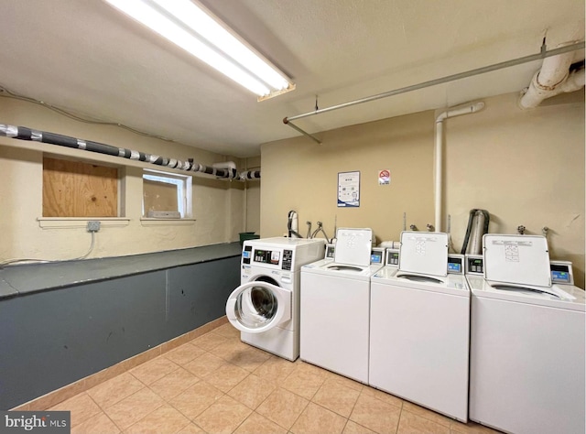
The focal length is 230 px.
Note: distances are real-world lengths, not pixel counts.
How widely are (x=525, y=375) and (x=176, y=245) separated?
379 cm

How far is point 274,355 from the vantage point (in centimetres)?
232

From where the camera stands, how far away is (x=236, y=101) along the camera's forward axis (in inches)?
85.7

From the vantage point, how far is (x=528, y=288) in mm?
1694

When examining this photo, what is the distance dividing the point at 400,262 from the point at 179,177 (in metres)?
3.31

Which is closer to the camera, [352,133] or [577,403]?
[577,403]

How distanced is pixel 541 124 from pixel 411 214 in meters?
1.22

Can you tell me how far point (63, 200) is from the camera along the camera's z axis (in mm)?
2527

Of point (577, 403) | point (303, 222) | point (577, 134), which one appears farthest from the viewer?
point (303, 222)

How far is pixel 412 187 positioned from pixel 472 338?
1.45m

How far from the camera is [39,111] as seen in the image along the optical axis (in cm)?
224

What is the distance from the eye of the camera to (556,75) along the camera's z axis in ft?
4.95

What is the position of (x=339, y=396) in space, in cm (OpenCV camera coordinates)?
(35, 137, 178)

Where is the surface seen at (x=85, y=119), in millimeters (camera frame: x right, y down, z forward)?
(-2219, -1043, 2498)

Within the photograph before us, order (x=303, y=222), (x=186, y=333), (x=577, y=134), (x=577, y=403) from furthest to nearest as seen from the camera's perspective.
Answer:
1. (x=303, y=222)
2. (x=186, y=333)
3. (x=577, y=134)
4. (x=577, y=403)

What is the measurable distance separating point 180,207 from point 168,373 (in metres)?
2.35

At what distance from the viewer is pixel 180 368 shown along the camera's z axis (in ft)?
6.91

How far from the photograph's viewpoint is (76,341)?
178 centimetres

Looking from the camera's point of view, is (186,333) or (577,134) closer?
(577,134)

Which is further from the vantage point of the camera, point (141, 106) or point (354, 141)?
point (354, 141)

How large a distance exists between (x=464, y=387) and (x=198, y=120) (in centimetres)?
329

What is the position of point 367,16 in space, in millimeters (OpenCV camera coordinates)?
(405, -1085, 1267)

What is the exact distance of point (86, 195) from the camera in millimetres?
2693
